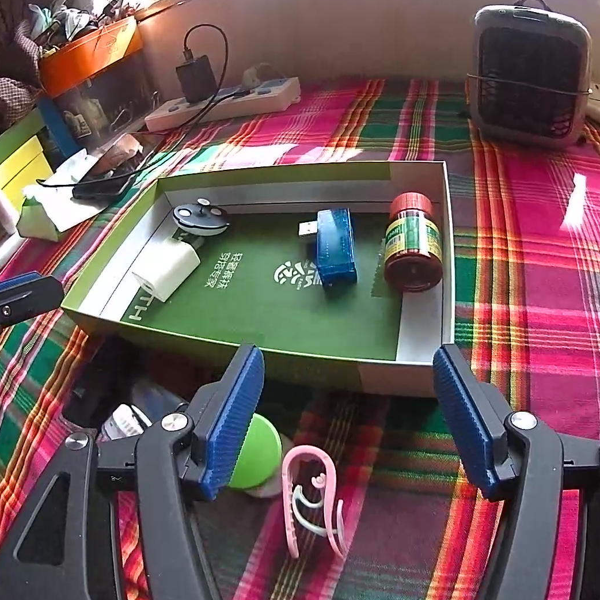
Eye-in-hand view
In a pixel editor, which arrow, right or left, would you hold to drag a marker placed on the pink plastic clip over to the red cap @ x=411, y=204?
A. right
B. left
A. right
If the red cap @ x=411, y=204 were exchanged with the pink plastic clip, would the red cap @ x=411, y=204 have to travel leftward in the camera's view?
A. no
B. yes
B. yes
